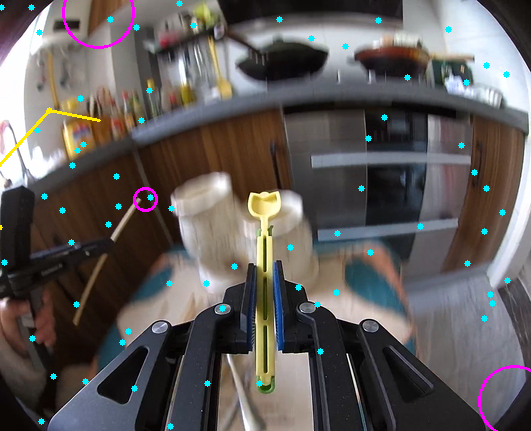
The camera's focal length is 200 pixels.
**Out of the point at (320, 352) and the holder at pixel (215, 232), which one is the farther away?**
the holder at pixel (215, 232)

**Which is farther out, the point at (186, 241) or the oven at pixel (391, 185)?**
the oven at pixel (391, 185)

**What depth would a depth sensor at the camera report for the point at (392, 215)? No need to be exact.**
about 527 millimeters

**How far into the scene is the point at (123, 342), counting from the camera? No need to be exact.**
about 215 millimeters

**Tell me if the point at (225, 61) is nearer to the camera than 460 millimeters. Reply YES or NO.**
NO

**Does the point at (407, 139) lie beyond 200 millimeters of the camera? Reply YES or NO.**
YES

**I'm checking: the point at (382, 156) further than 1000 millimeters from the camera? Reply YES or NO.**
NO

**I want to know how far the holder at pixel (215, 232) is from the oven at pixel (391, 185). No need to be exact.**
about 486 millimeters

